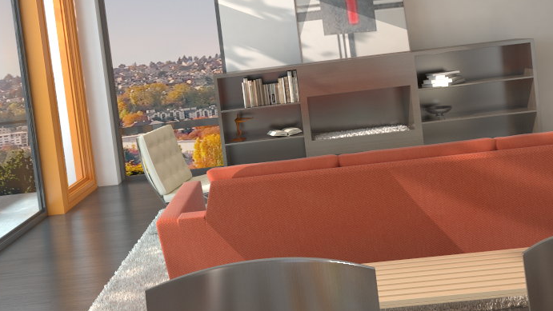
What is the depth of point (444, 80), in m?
7.67
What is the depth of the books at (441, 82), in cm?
769.1
